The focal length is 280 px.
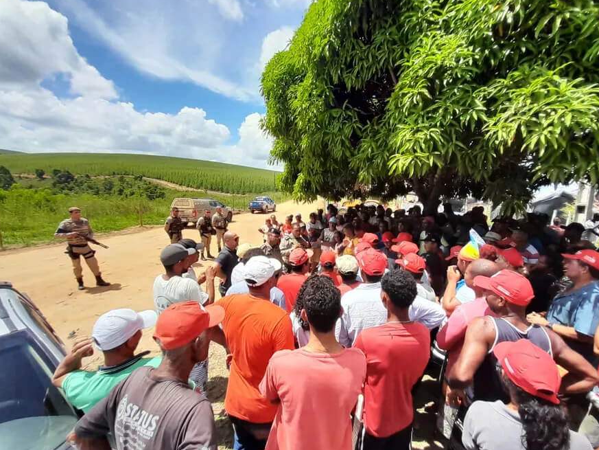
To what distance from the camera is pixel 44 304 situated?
5757 millimetres

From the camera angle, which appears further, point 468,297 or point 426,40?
point 426,40

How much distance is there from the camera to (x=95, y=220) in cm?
1579

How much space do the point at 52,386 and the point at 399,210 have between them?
921 cm

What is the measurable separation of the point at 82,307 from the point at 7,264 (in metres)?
5.38

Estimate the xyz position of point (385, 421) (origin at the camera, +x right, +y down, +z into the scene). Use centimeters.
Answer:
(55, 127, 177)

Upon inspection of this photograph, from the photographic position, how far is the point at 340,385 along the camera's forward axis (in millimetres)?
1357

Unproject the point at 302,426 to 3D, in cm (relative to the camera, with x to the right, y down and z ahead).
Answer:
(2, 100, 137)

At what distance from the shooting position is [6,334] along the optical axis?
1.78m

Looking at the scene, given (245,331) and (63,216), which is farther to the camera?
(63,216)

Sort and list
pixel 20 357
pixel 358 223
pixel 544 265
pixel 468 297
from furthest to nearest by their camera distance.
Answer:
pixel 358 223
pixel 544 265
pixel 468 297
pixel 20 357

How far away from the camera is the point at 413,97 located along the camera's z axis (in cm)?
370

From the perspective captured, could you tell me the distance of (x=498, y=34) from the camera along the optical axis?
344 centimetres

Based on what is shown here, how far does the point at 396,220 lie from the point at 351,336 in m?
5.94

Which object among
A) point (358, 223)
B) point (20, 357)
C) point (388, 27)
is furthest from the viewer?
point (358, 223)

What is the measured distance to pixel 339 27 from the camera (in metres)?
4.61

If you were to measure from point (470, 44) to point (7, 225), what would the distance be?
18.1 m

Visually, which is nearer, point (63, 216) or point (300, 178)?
point (300, 178)

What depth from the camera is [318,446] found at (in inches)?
54.7

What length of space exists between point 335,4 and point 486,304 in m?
4.77

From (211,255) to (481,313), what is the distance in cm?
913

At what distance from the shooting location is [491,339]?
1.61m

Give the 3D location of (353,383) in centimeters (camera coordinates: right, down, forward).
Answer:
(27, 79, 139)
